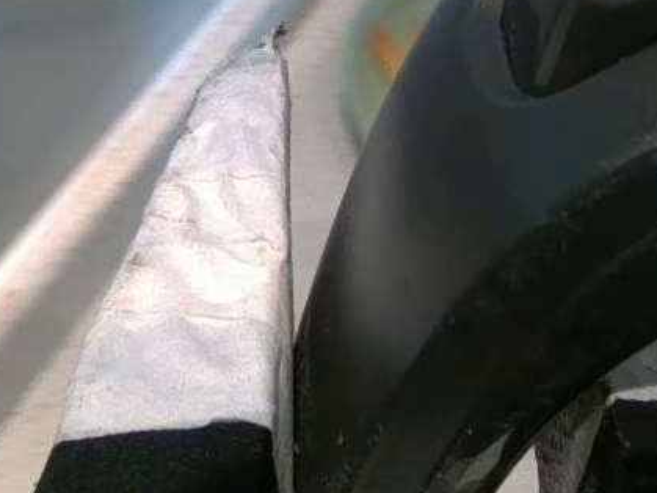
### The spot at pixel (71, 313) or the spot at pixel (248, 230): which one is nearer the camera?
The spot at pixel (248, 230)

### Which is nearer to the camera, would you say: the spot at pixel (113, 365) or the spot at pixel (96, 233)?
The spot at pixel (113, 365)

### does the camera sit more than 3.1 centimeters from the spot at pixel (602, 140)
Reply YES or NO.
YES

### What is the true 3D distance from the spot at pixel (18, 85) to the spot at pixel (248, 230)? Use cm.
Approx. 20 centimeters

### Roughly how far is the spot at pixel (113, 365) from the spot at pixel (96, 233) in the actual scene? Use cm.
Approx. 26 centimeters

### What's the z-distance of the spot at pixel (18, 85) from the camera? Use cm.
Approx. 28 centimeters

